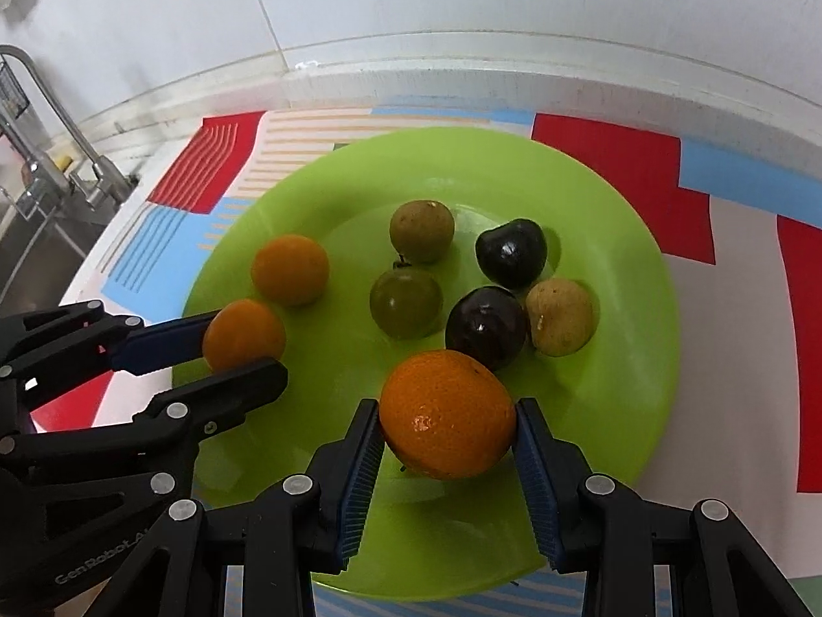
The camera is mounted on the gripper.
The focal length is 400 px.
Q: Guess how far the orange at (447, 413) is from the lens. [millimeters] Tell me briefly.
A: The z-distance from the camera to the orange at (447, 413) is 102 mm.
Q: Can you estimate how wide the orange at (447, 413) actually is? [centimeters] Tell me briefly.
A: The width across the orange at (447, 413) works out to 3.8 cm.
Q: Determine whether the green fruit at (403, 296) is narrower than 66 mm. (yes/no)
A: Yes.
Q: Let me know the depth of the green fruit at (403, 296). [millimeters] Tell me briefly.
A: From where the picture was taken, the green fruit at (403, 296) is about 148 mm away.
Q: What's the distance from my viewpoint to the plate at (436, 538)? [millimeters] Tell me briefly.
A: In camera coordinates, the plate at (436, 538) has a depth of 112 mm.
